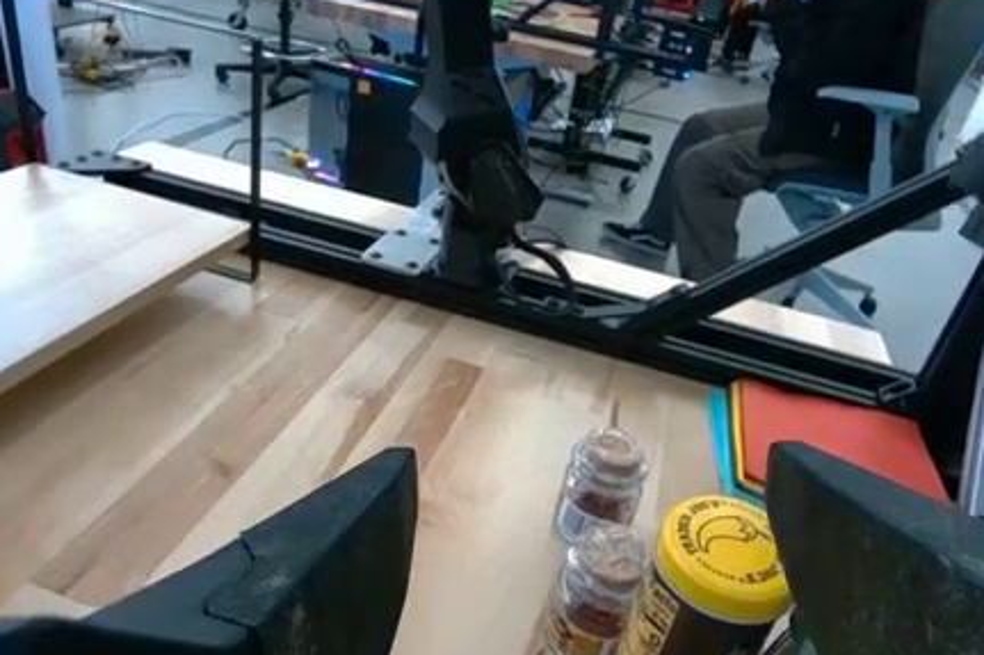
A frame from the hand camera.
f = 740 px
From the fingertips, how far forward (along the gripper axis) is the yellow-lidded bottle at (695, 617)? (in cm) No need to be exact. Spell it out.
Eleven centimetres.
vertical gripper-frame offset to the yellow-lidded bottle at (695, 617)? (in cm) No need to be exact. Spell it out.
Twelve centimetres down.
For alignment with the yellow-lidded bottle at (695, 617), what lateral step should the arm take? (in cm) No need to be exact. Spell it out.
Five centimetres to the right.
